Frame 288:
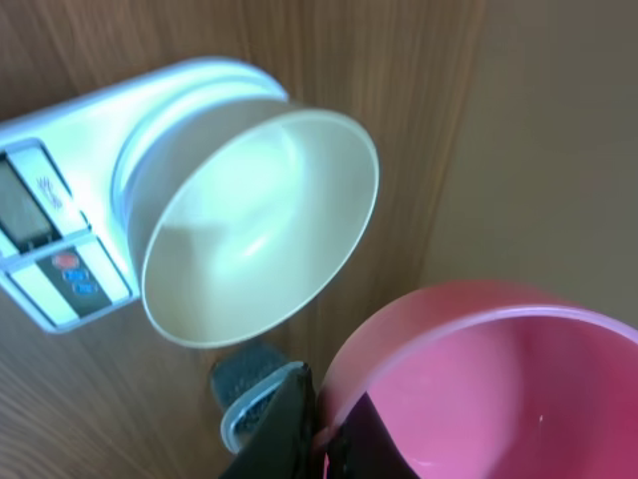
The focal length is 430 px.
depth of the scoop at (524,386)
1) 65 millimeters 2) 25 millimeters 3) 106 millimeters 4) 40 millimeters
3
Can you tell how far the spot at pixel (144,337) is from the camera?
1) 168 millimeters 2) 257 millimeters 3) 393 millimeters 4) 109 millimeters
3
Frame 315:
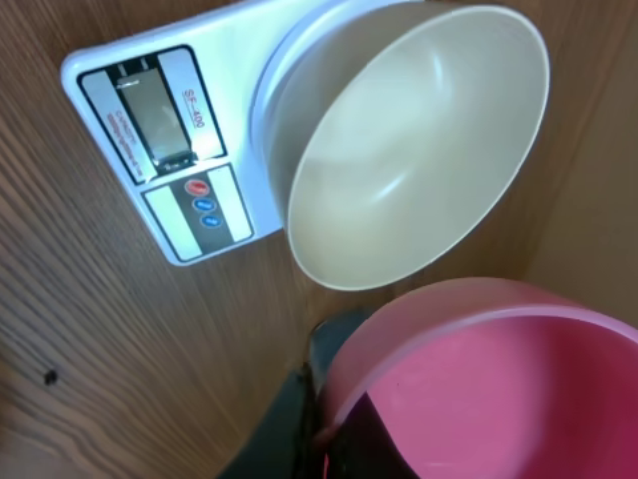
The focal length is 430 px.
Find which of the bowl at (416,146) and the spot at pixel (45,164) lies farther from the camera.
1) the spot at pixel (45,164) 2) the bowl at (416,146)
2
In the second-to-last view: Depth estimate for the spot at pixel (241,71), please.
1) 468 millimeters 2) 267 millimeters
2
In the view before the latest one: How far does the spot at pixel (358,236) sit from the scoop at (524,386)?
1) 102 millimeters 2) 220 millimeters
2
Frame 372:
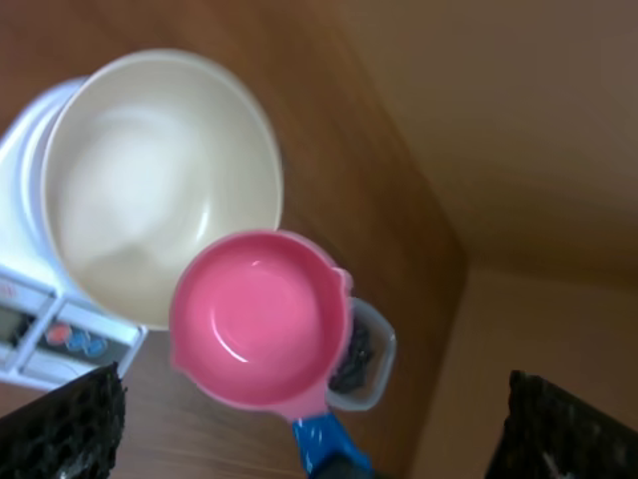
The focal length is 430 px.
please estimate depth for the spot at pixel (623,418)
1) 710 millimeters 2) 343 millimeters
1
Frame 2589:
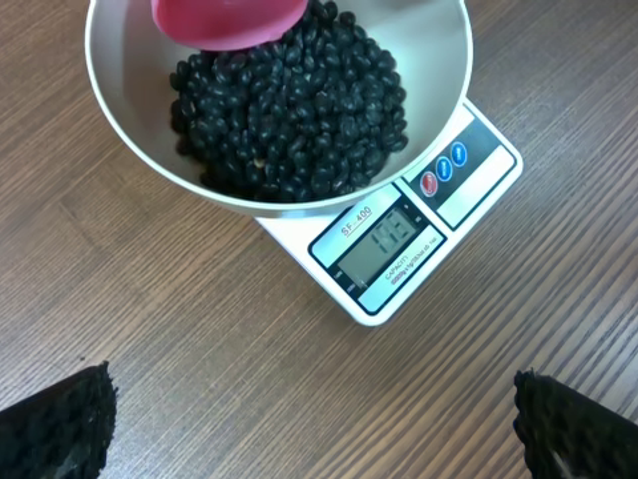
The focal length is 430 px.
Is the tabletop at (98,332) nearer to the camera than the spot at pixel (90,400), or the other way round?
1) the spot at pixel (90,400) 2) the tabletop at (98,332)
1
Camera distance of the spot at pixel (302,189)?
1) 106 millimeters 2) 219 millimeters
2
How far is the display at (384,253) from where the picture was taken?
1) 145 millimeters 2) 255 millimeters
2
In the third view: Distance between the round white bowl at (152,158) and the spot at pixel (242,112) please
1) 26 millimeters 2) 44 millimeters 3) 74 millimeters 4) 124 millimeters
3
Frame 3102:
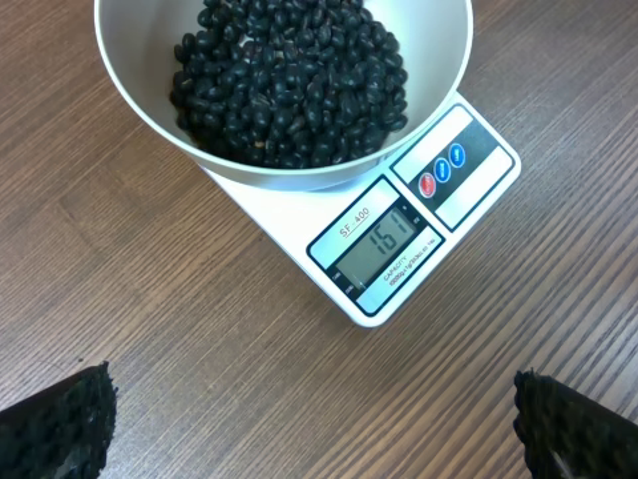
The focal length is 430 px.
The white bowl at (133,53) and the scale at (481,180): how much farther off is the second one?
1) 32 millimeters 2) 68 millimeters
2
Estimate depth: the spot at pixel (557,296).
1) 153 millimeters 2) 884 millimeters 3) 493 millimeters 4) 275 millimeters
4
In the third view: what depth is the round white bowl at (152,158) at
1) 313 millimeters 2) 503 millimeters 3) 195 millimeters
1
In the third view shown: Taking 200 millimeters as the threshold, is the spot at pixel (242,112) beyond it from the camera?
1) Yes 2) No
1
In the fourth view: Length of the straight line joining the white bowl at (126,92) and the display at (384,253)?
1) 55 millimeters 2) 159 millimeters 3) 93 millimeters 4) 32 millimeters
2
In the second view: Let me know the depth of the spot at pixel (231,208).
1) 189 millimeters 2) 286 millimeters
2
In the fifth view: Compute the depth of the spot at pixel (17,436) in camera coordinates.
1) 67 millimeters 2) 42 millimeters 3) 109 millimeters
1
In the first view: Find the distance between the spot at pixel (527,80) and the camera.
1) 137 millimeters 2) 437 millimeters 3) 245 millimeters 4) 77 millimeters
2
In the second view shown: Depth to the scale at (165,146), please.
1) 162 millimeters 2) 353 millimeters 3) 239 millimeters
3
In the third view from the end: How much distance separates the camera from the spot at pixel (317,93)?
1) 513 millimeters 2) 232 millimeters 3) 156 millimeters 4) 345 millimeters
1
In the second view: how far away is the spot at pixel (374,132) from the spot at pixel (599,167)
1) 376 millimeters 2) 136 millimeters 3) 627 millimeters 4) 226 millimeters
1
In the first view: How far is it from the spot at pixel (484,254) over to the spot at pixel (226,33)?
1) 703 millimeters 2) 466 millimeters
2
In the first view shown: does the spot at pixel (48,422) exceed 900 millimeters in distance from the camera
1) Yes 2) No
2
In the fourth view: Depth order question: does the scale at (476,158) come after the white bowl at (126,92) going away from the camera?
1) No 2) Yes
2
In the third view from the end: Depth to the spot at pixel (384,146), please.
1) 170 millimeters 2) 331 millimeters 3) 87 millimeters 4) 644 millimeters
4
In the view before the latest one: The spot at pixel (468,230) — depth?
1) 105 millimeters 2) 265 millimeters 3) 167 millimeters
2
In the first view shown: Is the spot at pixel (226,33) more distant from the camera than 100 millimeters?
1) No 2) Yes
2
